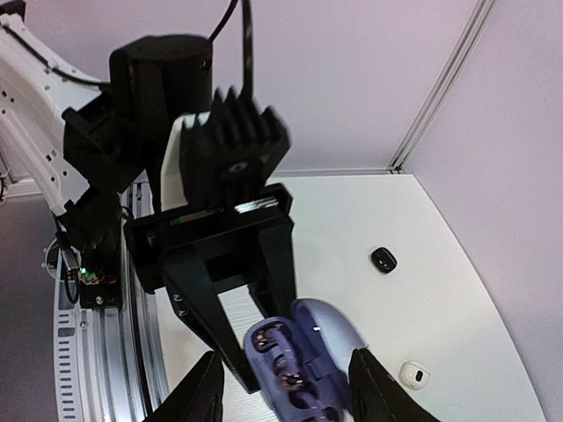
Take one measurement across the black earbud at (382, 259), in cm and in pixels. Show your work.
Real size ≈ 5.1 cm
Edge pixels: (375, 250), (392, 270)
Apparent size = √((392 − 375)² + (270 − 250)²) = 26 px
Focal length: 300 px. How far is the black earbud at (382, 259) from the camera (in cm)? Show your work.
Depth = focal length × real size / apparent size = 300 × 5.1 / 26 = 58.8 cm
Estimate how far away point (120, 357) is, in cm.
34.6
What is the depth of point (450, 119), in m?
0.66
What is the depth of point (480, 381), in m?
0.43
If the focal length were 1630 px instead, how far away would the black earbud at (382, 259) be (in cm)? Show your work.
Depth = focal length × real size / apparent size = 1630 × 5.1 / 26 = 319.7 cm
